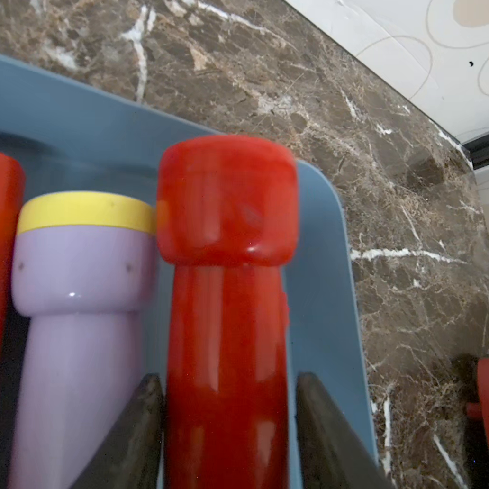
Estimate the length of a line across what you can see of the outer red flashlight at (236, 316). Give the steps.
Actual span: about 3.2 cm
Edges: (170, 316), (287, 316)
Span in the image = 287 - 170 = 117 px
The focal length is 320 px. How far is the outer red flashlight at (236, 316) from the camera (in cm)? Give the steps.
Distance = focal length * actual span / span in the image = 320 * 3.2 / 117 = 8.8 cm
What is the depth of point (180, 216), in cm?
8.3
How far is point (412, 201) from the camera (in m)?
0.301
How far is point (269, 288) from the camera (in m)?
0.085
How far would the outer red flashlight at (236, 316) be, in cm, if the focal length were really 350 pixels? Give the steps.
Distance = focal length * actual span / span in the image = 350 * 3.2 / 117 = 9.6 cm
